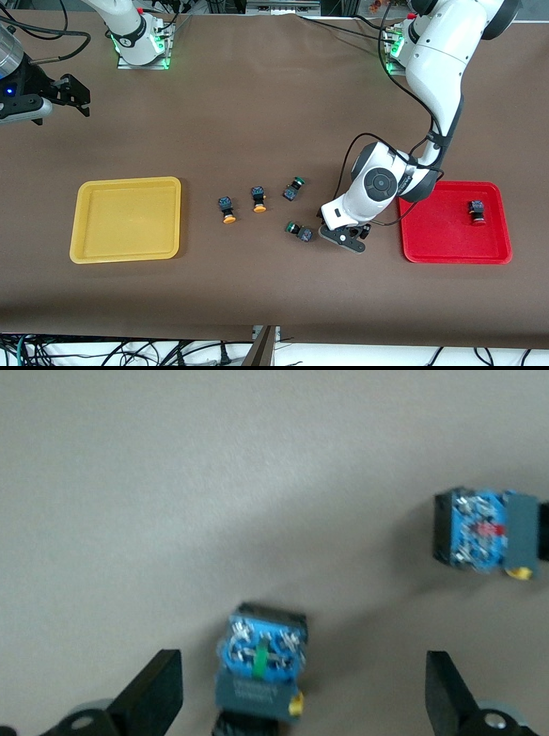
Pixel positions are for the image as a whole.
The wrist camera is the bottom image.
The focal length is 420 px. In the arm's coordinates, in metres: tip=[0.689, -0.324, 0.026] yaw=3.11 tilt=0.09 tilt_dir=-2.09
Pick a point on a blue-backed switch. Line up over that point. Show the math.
Blue-backed switch: pixel (259, 676)
Going straight down, the gripper lands at: (305, 648)
Gap right in the image ≈ -0.020 m
Gap up in the image ≈ -0.011 m
Image right, in the arm's axes = (cos(yaw), sin(yaw)) = (cos(3.11), sin(3.11)) = (-1.000, 0.032)
Image up, in the arm's axes = (-sin(yaw), cos(yaw)) = (-0.032, -1.000)
Move = gap right × image right + gap up × image up = -0.020 × (-1.000, 0.032) + (-0.011) × (-0.032, -1.000) = (0.020, 0.010) m
New position = tip + move = (0.689, -0.324) + (0.020, 0.010) = (0.709, -0.314) m
Distance to move = √(0.020² + 0.010²) = 0.022 m
Already lined up (within 0.02 m)? 0.022 ≥ 0.02, so no
